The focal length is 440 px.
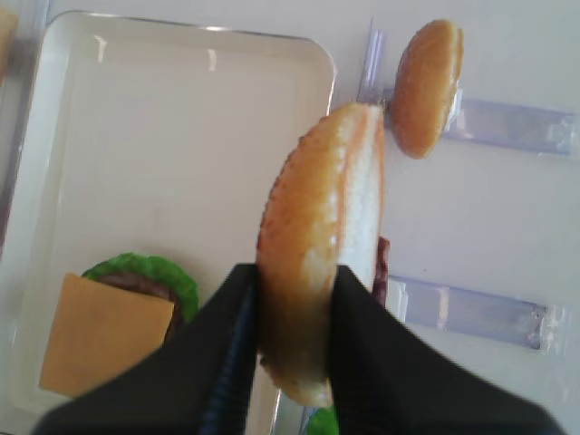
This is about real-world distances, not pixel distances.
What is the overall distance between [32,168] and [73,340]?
0.502 feet

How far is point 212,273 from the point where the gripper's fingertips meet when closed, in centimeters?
25.8

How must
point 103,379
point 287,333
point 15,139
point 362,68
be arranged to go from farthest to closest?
point 15,139 → point 362,68 → point 103,379 → point 287,333

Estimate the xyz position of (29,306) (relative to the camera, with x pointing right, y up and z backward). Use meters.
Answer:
(-0.231, -0.091, -0.392)

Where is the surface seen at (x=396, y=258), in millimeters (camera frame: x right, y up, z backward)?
(82, -44, -352)

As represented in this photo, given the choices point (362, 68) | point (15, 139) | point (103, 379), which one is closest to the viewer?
point (103, 379)

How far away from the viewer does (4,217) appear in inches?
14.99

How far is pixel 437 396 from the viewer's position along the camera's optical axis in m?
0.06

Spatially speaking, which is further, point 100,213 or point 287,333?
point 100,213

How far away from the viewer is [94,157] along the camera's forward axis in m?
0.39

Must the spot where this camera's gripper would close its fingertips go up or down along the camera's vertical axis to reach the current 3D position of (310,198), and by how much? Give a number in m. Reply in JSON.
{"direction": "up", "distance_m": 0.026}

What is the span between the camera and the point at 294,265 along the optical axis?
0.349ft

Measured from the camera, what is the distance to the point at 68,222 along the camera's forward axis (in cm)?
38.8

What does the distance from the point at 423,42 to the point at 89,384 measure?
1.091 ft

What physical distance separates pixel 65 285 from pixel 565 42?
41.9 centimetres

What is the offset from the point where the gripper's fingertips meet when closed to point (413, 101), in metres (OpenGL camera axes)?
(0.074, 0.087, -0.148)

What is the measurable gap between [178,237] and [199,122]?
9.9cm

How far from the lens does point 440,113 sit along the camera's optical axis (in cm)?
26.2

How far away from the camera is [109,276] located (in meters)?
0.34

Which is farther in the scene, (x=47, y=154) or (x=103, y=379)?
(x=47, y=154)

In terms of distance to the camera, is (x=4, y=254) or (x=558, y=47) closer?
(x=558, y=47)

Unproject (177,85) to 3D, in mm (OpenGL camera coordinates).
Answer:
(-99, 101, -380)

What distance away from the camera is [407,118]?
27.9 cm

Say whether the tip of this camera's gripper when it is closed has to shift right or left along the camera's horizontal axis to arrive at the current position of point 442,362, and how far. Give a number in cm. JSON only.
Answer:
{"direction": "right", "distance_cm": 2.5}

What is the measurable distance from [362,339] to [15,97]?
0.42 metres

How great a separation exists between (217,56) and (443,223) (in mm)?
232

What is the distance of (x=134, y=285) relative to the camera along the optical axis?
33.3 cm
